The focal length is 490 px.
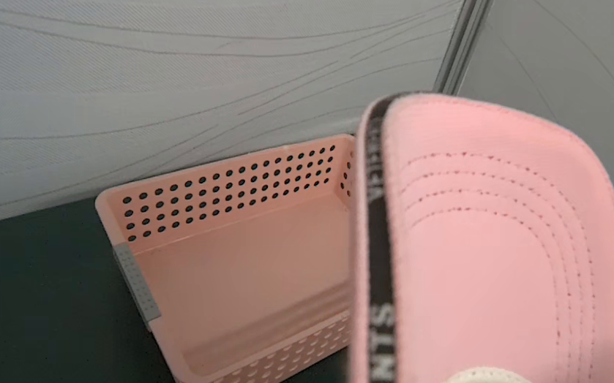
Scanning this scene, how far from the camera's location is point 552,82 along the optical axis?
2.277ft

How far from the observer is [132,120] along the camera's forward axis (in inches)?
22.88

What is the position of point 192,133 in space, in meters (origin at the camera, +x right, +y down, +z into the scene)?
(-0.136, -0.065, 0.635)

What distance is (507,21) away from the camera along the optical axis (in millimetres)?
737

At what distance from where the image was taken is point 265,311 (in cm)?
49.2

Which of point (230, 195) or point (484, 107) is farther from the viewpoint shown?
point (230, 195)

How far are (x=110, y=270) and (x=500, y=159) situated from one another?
18.21 inches

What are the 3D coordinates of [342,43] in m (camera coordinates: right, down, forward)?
(0.052, -0.186, 0.679)

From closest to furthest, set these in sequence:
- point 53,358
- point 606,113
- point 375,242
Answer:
1. point 375,242
2. point 53,358
3. point 606,113

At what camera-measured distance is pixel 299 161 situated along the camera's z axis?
58.1 cm

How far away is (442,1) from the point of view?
0.735 meters

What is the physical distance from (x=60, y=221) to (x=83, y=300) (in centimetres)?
10.3

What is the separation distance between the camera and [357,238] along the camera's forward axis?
0.076 metres

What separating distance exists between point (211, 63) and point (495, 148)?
51.0 centimetres

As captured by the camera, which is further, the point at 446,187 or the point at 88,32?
the point at 88,32

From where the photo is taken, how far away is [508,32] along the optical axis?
0.740 meters

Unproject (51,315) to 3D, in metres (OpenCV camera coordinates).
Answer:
(-0.224, 0.106, 0.467)

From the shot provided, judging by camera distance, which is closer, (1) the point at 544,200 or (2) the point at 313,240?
(1) the point at 544,200

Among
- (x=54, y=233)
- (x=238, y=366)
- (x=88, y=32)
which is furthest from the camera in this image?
(x=54, y=233)

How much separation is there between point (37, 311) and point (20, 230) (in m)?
0.099

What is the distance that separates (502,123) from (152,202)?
43.1 centimetres

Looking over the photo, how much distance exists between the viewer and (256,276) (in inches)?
20.59
